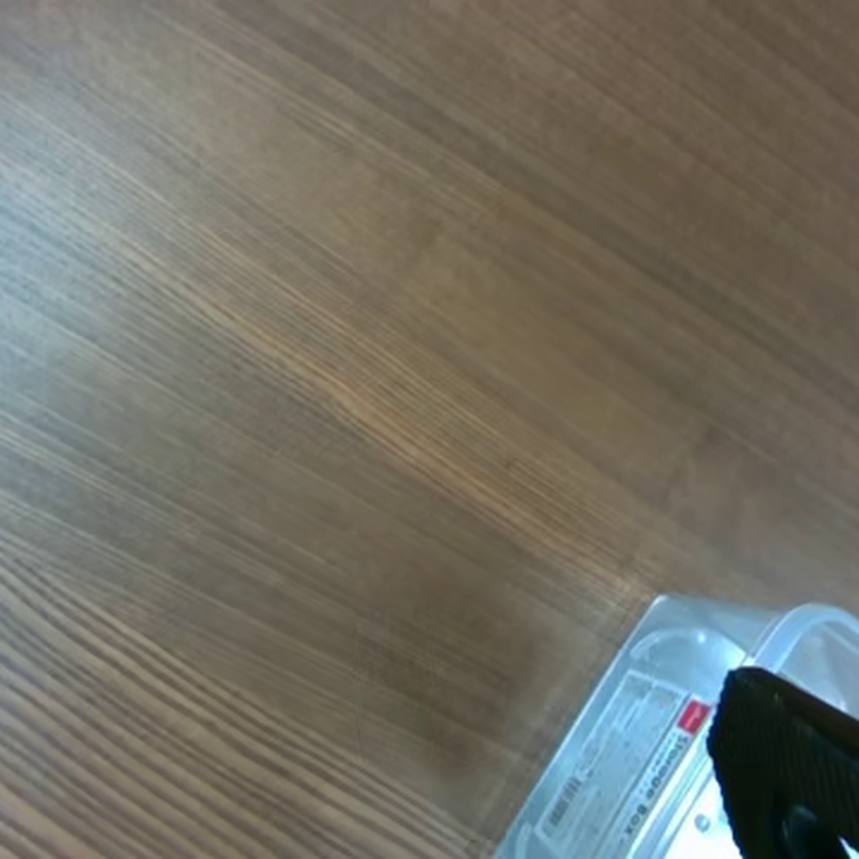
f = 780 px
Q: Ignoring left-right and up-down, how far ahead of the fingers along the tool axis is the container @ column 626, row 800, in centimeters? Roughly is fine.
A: 11 cm
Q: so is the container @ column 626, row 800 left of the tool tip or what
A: No
